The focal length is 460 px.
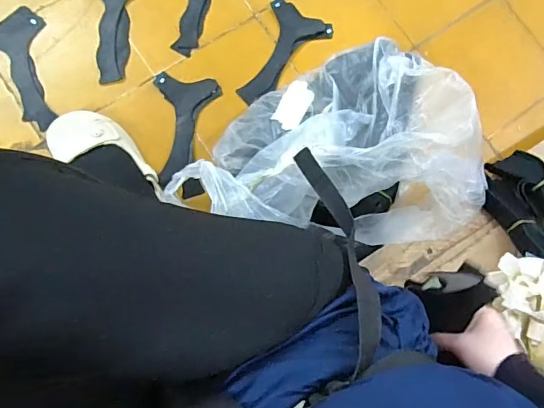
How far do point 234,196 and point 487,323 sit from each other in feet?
1.08

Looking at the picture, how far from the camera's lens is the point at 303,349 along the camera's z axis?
387 millimetres

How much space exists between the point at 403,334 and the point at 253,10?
59.1cm

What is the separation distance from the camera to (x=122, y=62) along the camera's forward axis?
0.74 meters

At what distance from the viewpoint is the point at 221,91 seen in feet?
2.45

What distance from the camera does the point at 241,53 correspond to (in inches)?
29.80

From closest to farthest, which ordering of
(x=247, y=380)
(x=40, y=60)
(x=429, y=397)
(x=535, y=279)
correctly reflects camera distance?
1. (x=429, y=397)
2. (x=247, y=380)
3. (x=535, y=279)
4. (x=40, y=60)

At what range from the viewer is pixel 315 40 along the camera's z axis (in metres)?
0.77

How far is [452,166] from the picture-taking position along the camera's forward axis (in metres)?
0.54

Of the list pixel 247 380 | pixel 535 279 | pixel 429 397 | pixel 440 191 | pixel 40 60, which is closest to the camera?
pixel 429 397

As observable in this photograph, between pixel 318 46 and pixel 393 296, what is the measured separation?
1.600 ft

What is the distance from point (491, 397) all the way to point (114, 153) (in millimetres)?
556

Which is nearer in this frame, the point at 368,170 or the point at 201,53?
the point at 368,170

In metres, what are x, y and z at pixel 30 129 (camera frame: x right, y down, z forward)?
(-0.370, -0.115, 0.716)

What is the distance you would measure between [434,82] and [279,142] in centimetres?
23.9

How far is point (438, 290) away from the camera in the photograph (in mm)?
500

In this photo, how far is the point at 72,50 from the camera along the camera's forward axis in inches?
29.05

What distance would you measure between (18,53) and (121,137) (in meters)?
0.23

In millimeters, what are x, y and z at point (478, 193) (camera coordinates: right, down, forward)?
(270, -14, 581)

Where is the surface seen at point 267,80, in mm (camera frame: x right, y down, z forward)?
(-6, -206, 755)

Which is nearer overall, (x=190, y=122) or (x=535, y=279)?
(x=535, y=279)

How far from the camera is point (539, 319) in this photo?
0.53 metres
